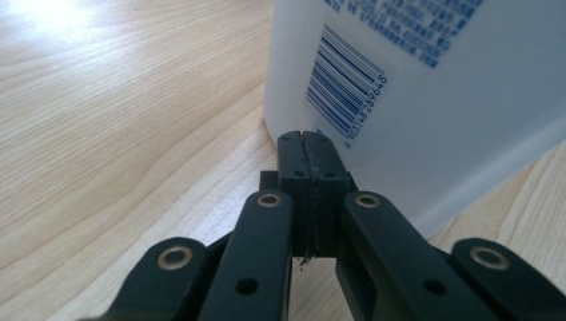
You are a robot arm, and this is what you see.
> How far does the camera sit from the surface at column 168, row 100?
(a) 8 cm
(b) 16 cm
b
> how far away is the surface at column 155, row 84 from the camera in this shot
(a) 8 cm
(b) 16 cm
b
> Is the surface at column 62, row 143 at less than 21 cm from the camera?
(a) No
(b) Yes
b
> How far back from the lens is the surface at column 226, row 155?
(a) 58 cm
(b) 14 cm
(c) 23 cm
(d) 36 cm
b
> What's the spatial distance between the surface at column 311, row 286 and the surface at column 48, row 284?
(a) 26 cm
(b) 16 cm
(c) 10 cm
c
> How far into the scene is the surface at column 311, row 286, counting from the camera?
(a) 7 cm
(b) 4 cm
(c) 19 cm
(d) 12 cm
d
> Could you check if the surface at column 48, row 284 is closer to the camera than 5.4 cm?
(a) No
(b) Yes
a
